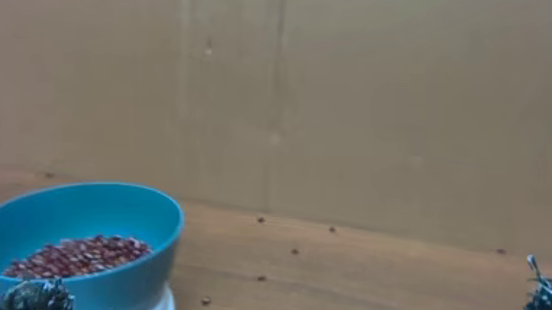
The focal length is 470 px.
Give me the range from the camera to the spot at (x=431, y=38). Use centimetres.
55.2 cm
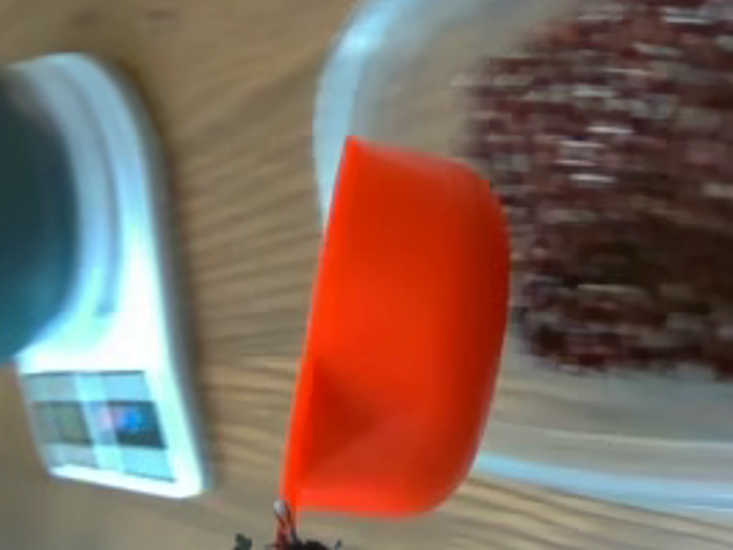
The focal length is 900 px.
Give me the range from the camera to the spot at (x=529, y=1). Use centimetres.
20.1 cm
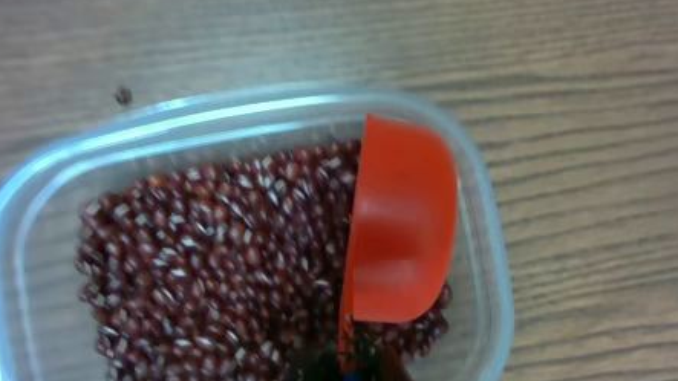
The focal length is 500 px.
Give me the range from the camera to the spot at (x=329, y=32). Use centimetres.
23.0 cm
